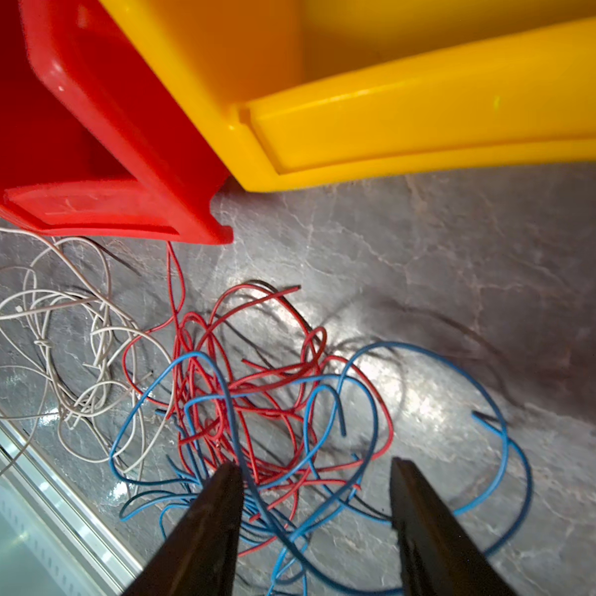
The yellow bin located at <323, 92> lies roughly 9.6 centimetres from the fingertips.
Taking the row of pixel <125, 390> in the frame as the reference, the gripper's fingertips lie below it.
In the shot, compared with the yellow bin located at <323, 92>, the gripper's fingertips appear lower.
